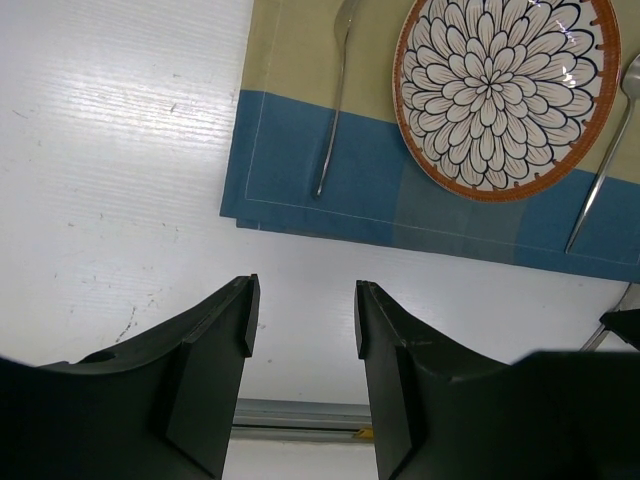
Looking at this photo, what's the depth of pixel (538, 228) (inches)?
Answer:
~15.9 inches
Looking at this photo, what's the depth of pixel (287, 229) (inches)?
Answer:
~14.3 inches
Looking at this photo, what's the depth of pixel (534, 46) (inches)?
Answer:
~13.7 inches
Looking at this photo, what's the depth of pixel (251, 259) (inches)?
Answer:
~14.4 inches
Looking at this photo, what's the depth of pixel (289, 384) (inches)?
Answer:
~16.1 inches
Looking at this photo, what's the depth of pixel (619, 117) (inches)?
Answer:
~15.2 inches
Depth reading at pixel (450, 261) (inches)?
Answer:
~15.7 inches
